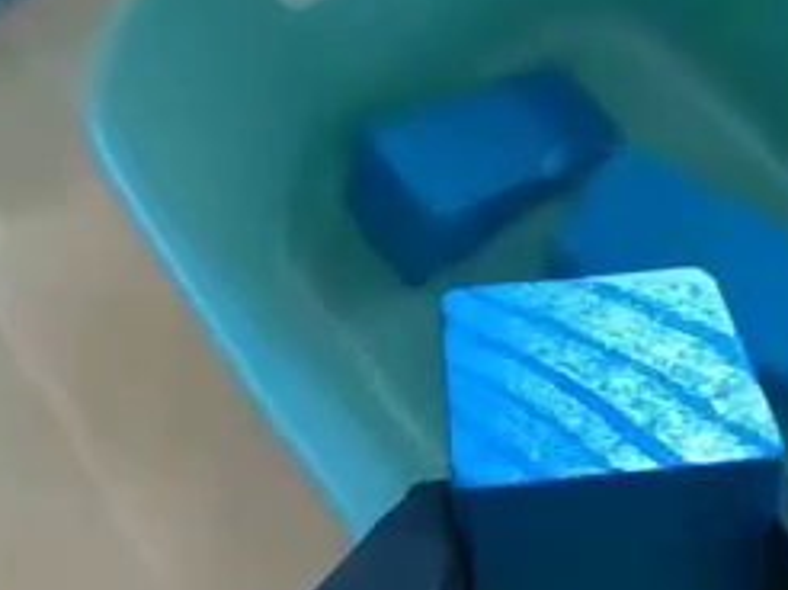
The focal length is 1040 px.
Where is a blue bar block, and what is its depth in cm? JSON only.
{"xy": [616, 444], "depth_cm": 9.0}
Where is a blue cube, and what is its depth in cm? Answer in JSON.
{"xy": [786, 280], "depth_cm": 21.1}
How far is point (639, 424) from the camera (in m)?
0.09
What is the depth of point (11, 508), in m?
0.24
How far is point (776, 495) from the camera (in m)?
0.09
